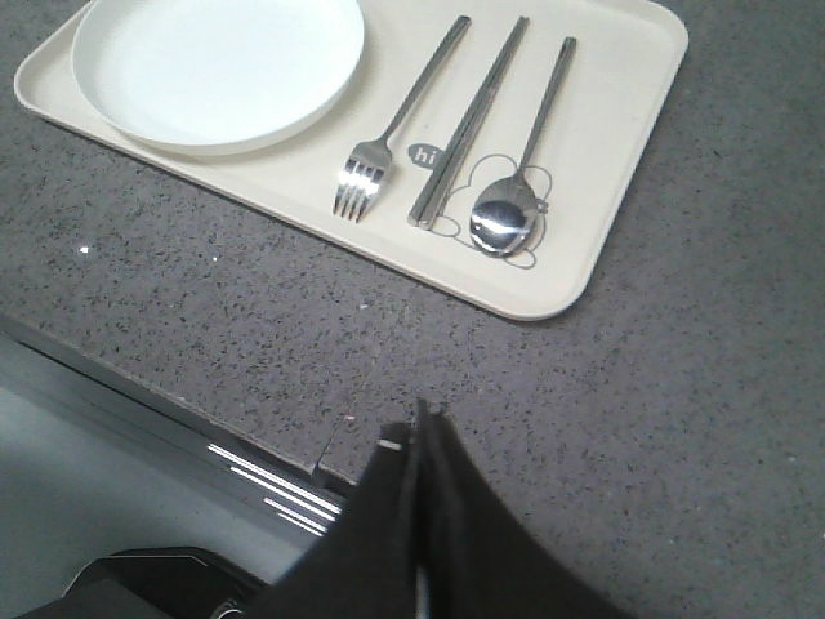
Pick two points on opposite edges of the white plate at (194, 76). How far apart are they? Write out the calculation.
Actual span ≈ 17.0 cm
Opposite edges: (75, 77), (349, 77)
Apparent span = 349 - 75 = 274 px
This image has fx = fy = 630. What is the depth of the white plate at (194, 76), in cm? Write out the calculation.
Depth = focal length · actual span / apparent span = 630 · 17.0 / 274 = 39.1 cm
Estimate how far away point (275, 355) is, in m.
0.326
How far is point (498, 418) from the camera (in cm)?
31.0
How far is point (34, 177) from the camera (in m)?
0.379
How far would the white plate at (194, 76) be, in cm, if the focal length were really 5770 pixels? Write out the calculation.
Depth = focal length · actual span / apparent span = 5770 · 17.0 / 274 = 358.0 cm
